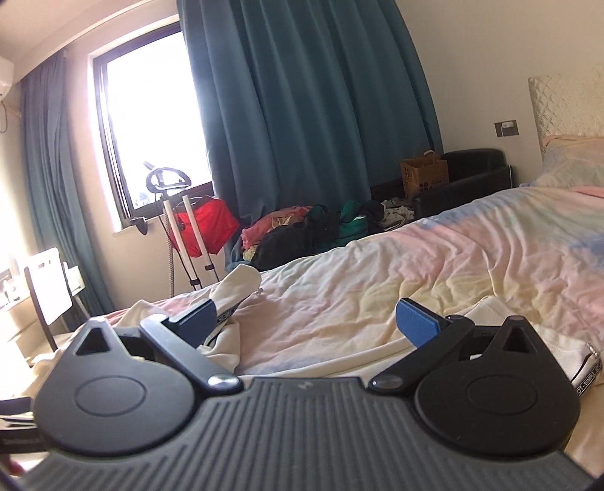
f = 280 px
In this image, the depth of the sheet near x=378, y=295 is roughly 0.51m.
The pants near x=238, y=287 sits 0.55m from the camera.
The segment joining the sheet near x=378, y=295 and the pants near x=238, y=287 has a length of 0.27m.
